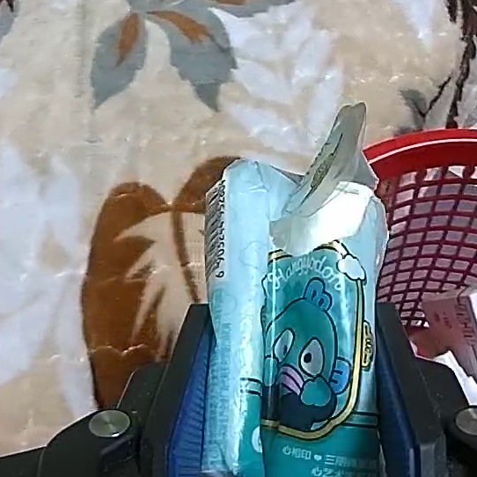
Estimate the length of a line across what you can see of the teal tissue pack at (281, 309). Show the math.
Physical size ≈ 3.3 cm
Edge pixels: (210, 309), (373, 309)
Size in the image = 373 − 210 = 163 px
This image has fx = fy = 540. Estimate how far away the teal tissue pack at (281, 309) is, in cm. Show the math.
Depth = focal length × physical size ÷ size in the image = 540 × 3.3 ÷ 163 = 10.9 cm
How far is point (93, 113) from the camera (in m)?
0.26
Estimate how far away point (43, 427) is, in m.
0.18
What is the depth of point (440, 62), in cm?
32.3
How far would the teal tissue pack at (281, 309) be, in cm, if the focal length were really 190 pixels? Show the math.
Depth = focal length × physical size ÷ size in the image = 190 × 3.3 ÷ 163 = 3.8 cm
